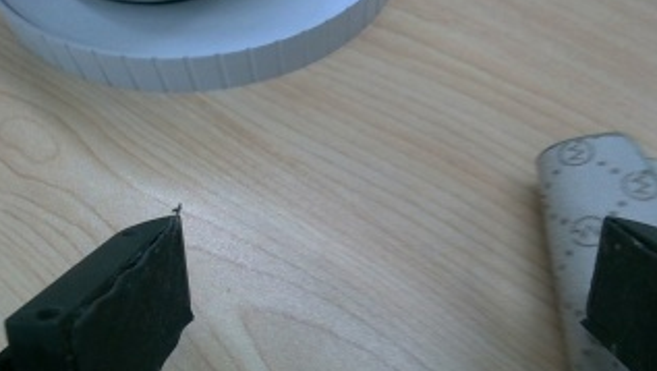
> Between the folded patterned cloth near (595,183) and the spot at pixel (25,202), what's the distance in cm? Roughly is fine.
16 centimetres
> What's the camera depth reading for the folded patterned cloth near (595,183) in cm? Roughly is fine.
11 centimetres
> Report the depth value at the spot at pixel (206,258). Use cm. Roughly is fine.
13 centimetres
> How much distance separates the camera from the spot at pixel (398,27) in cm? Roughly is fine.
18 centimetres
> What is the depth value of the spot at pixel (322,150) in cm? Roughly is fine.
15 centimetres
